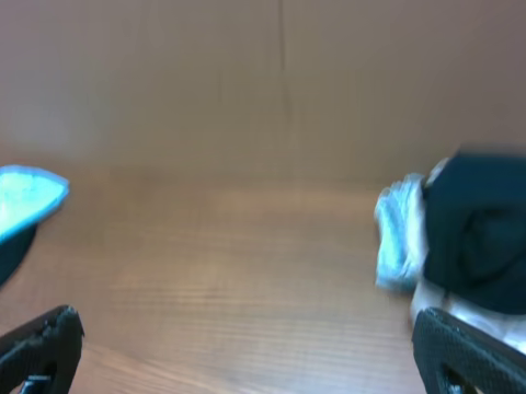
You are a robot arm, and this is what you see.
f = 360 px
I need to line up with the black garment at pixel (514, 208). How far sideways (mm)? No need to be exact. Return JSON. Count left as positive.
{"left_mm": -280}

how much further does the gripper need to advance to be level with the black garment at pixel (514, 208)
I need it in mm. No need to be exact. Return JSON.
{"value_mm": 262}

